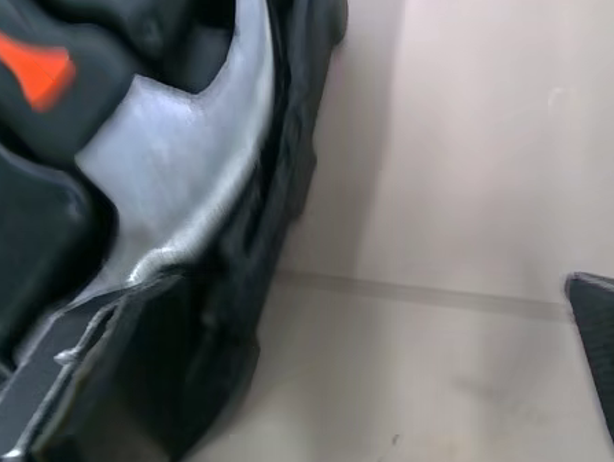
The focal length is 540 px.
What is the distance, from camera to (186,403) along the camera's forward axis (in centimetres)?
10.3

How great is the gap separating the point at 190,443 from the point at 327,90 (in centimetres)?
8.6

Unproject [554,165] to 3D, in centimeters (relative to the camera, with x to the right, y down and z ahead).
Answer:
(5.4, -1.4, 11.7)

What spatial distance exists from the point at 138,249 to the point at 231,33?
1.76 inches

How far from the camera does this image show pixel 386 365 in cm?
11.3

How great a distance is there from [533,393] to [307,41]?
8.2cm

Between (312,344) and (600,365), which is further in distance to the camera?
(312,344)

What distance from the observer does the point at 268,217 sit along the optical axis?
0.106m

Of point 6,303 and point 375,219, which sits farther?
point 375,219

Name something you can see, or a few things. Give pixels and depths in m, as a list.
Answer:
- hammer [180,168]: 0.099 m

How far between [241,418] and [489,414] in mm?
51

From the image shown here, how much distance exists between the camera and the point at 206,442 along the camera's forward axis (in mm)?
113

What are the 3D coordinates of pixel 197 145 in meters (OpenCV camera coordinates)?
(-0.020, -0.016, 0.099)

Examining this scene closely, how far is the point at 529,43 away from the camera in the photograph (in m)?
0.126

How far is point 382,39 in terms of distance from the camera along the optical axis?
0.438 ft

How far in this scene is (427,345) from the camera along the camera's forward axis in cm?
11.3

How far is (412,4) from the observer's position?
13.5 cm
